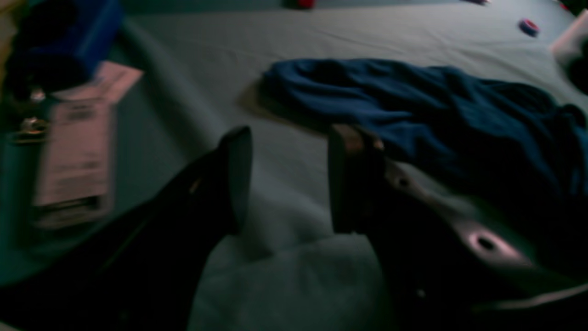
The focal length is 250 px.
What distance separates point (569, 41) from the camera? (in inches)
roughly 19.9 inches
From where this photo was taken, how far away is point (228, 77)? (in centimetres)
roughly 32.5 centimetres
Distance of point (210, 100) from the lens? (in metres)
roughly 0.298 metres
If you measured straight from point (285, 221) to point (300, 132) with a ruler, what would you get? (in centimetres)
roughly 11.1 centimetres
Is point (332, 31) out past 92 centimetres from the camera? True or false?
false
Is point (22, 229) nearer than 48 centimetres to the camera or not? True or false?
true
